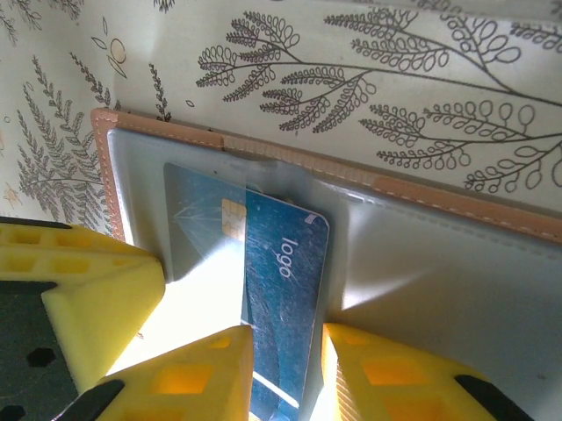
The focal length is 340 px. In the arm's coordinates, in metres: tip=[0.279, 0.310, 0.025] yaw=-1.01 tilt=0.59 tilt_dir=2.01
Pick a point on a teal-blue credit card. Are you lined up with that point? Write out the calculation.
Teal-blue credit card: at (285, 254)
Where the gripper would land: (301, 325)
Gap right in the picture ~ -0.005 m
Gap up in the picture ~ 0.022 m
Picture right, in the arm's axes = (cos(yaw), sin(yaw)) = (cos(-1.01), sin(-1.01)) = (0.532, -0.847)
Picture up, in the arm's axes = (-sin(yaw), cos(yaw)) = (0.847, 0.532)
Move = gap right * picture right + gap up * picture up = -0.005 * (0.532, -0.847) + 0.022 * (0.847, 0.532) = (0.016, 0.016) m
Target = tip + move = (0.279, 0.310) + (0.016, 0.016) = (0.295, 0.326) m
Distance to move = sqrt(0.016**2 + 0.016**2) = 0.023 m
Lined up (within 0.02 m)? 0.023 >= 0.02, so no
